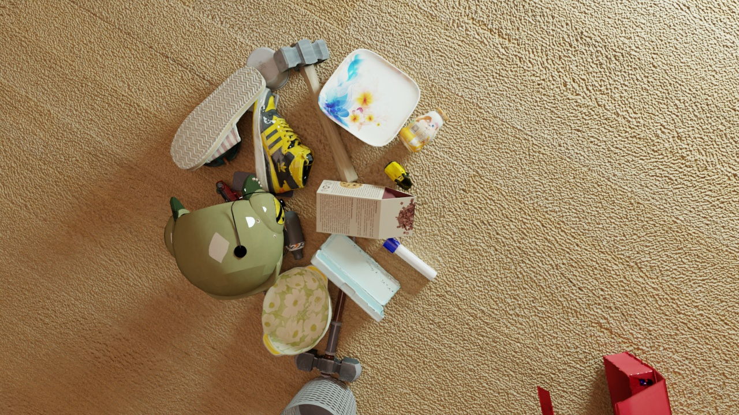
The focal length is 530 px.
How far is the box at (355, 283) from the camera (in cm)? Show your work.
Edges: (322, 243), (388, 301)
Real span across the view ≈ 19.0 cm
Apparent span = √((388 − 322)² + (301 − 243)²) = 88 px
Distance from the camera = focal length × real span / apparent span = 530 × 19.0 / 88 = 114.4 cm
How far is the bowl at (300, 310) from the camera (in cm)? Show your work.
Edges: (296, 267), (296, 354)
Real span across the view ≈ 19.4 cm
Apparent span = 354 − 267 = 87 px
Distance from the camera = focal length × real span / apparent span = 530 × 19.4 / 87 = 118.2 cm
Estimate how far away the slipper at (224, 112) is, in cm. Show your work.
Edges: (255, 68), (176, 164)
Real span across the view ≈ 26.7 cm
Apparent span = √((255 − 176)² + (164 − 68)²) = 124 px
Distance from the camera = focal length × real span / apparent span = 530 × 26.7 / 124 = 114.1 cm
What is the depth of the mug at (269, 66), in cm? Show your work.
Edges: (253, 50), (285, 84)
Real span across the view ≈ 10.3 cm
Apparent span = √((285 − 253)² + (84 − 50)²) = 47 px
Distance from the camera = focal length × real span / apparent span = 530 × 10.3 / 47 = 116.1 cm
